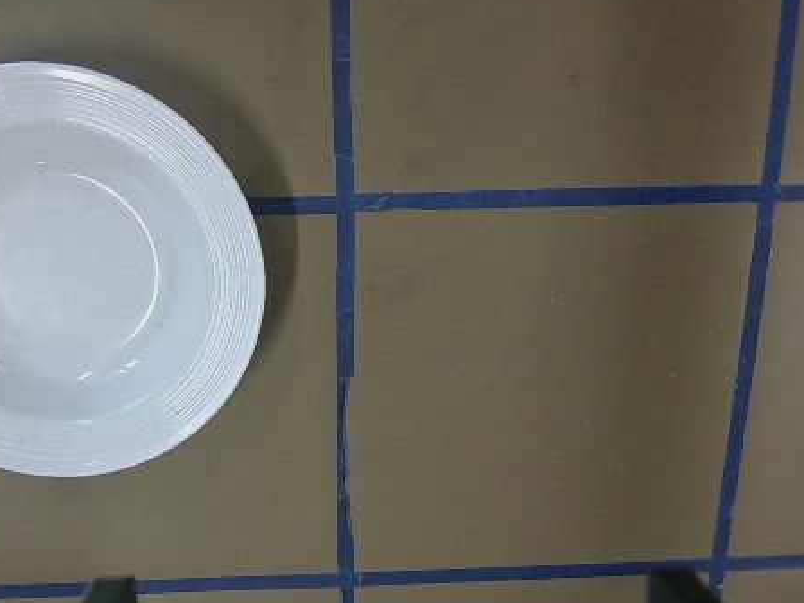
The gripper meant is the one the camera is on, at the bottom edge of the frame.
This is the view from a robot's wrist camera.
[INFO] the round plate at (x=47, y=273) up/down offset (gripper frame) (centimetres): 3 up
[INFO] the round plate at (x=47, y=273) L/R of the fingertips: left
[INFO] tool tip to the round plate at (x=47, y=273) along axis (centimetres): 30
